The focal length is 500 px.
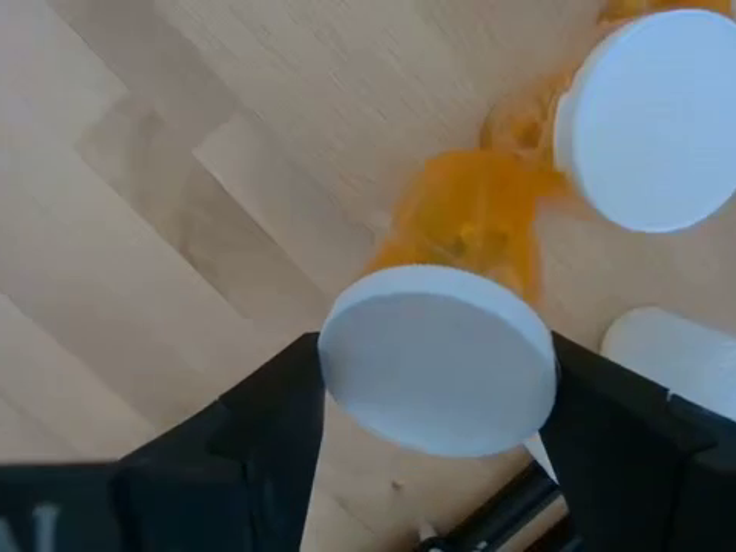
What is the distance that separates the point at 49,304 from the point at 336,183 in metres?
0.24

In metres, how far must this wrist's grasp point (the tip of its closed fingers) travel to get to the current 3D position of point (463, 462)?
0.28

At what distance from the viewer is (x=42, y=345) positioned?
1.010 feet

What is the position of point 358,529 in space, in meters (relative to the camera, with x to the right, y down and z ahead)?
(-0.007, 0.182, 0.356)

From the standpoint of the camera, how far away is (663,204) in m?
0.10

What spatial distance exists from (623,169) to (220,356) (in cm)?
27.4

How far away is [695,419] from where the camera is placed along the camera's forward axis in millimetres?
68

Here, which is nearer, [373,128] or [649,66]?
[649,66]

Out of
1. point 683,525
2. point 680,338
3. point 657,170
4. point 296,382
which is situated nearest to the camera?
point 683,525

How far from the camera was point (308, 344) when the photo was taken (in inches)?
3.85

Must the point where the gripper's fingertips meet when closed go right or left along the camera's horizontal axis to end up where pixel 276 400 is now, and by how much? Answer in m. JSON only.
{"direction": "left", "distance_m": 0.026}

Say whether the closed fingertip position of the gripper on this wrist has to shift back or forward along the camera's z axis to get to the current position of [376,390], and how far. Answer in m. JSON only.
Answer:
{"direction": "back", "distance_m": 0.017}

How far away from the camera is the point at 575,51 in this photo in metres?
0.16

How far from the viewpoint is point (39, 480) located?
0.113 feet

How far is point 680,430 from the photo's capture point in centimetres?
6.5

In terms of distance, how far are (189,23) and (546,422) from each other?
0.15 meters

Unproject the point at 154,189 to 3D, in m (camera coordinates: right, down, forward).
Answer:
(-0.127, -0.052, 0.297)

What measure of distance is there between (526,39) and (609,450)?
0.14 metres

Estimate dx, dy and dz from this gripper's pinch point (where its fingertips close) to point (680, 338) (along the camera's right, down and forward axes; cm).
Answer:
(8.5, 0.1, 4.2)

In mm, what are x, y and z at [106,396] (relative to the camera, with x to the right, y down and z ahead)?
(-167, 77, 318)

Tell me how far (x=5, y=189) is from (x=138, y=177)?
0.248 feet

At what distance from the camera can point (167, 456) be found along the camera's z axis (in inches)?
2.29

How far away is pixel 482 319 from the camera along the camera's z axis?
8.2 centimetres

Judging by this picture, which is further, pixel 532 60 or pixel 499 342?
pixel 532 60

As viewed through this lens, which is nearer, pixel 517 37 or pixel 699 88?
pixel 699 88

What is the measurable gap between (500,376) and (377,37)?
118mm

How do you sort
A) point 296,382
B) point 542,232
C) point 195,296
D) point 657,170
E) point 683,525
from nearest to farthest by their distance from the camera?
point 683,525 < point 296,382 < point 657,170 < point 542,232 < point 195,296
